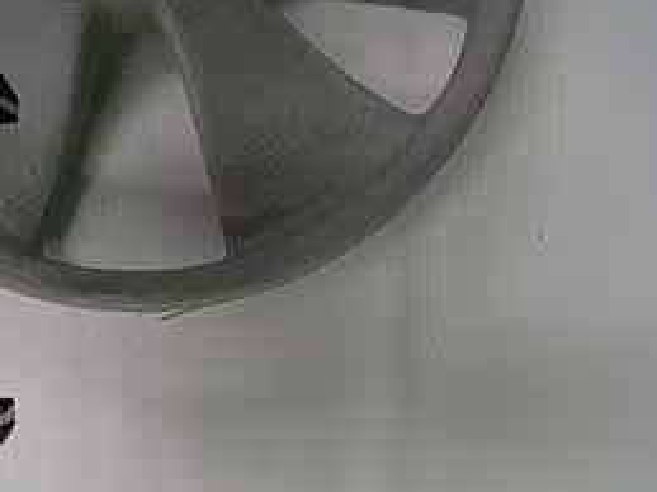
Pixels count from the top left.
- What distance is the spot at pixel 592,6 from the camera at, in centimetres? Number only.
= 27.3
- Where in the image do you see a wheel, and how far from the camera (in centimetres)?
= 313,140, 22.5 cm
